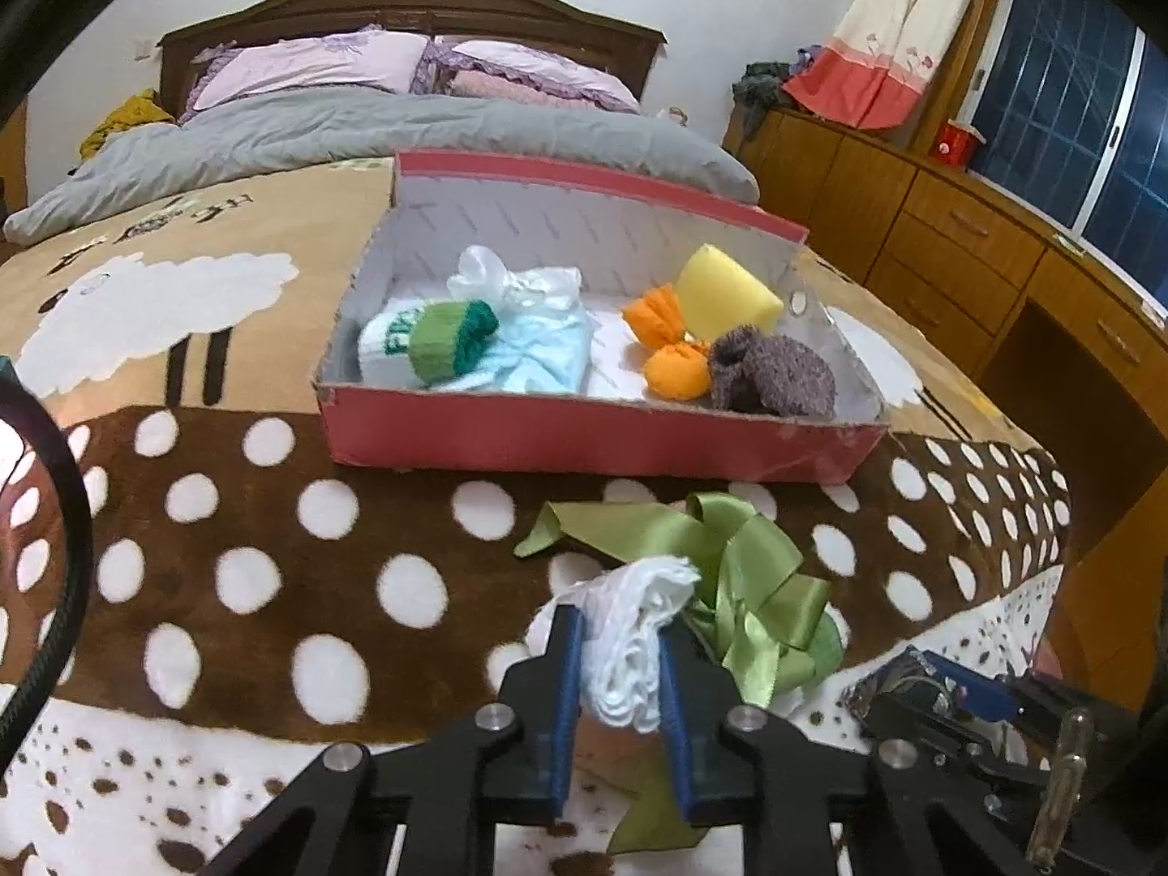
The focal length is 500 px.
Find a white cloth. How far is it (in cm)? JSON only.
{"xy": [625, 607], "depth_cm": 10.5}
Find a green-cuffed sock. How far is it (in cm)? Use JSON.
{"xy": [450, 336], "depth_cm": 19.9}
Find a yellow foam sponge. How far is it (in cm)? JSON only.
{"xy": [720, 296], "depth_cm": 28.6}
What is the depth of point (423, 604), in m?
0.17
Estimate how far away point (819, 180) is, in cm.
146.1
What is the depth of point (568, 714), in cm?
8.2
